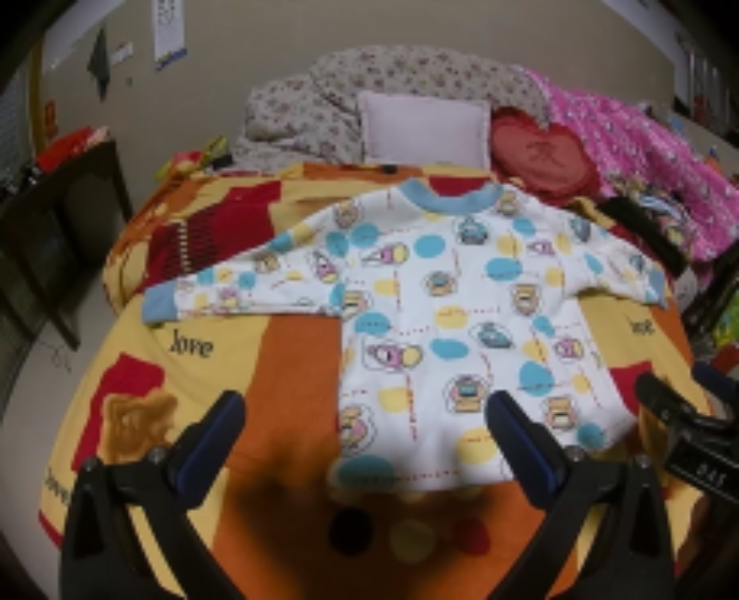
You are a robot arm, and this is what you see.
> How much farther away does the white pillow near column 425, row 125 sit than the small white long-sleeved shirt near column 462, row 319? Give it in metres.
0.405 m
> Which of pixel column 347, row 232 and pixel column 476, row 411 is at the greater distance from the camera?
pixel column 347, row 232
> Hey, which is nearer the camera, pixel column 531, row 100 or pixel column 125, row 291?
pixel column 125, row 291
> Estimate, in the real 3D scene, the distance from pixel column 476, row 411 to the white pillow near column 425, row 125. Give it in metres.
0.748 m
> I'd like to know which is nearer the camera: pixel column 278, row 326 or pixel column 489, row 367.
pixel column 489, row 367
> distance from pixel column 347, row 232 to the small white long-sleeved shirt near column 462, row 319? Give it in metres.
0.143 m
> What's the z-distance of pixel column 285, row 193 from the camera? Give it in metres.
0.402 m
